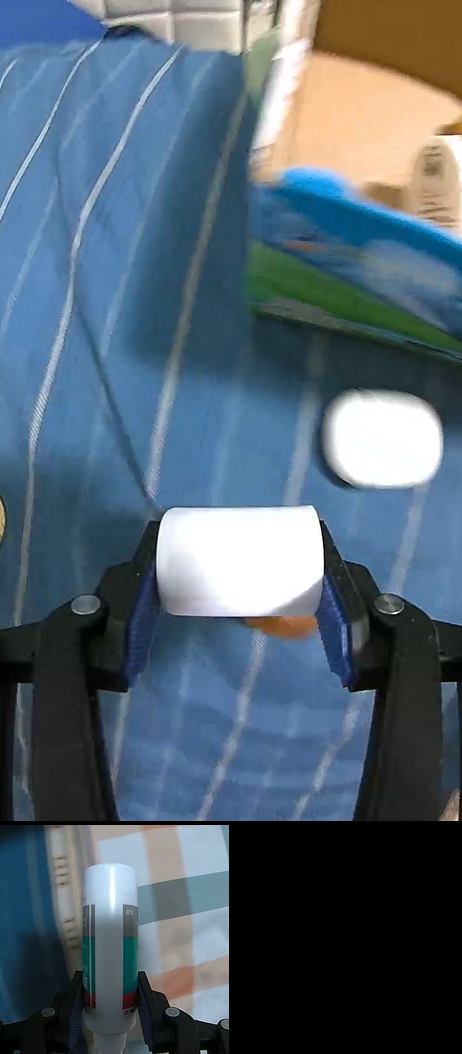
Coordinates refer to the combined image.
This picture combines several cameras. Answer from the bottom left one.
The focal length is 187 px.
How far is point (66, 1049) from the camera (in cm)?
6.3
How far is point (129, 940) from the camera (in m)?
0.098
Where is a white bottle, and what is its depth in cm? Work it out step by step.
Pixel: (110, 953)
Opposite edges: (82, 967), (137, 967)
Size in pixels = 137 − 82 = 55 px
Real size ≈ 3.1 cm
Distance = focal length × real size / size in pixels = 187 × 3.1 / 55 = 10.5 cm
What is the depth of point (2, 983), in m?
0.155
